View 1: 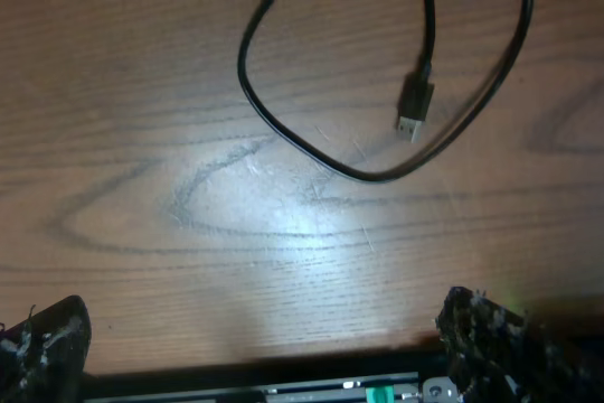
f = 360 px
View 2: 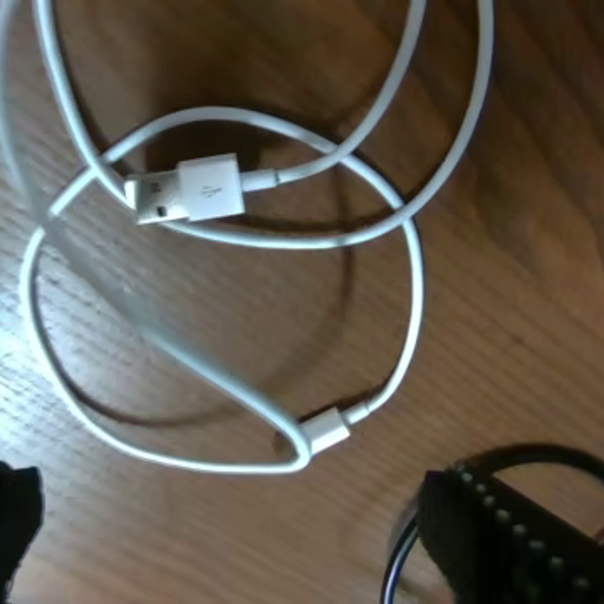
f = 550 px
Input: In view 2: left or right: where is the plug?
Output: left
